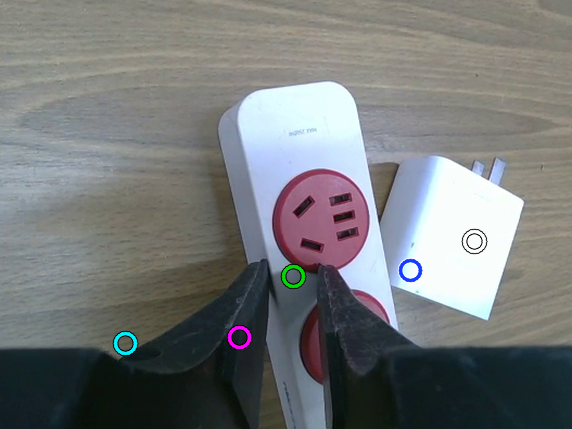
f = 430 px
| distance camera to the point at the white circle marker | 0.171 m. |
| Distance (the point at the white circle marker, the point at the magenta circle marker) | 0.123 m. |
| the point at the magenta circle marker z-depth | 0.087 m. |
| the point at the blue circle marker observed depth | 0.161 m. |
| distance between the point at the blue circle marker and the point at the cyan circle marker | 0.110 m. |
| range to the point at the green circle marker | 0.145 m. |
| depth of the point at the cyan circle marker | 0.156 m. |
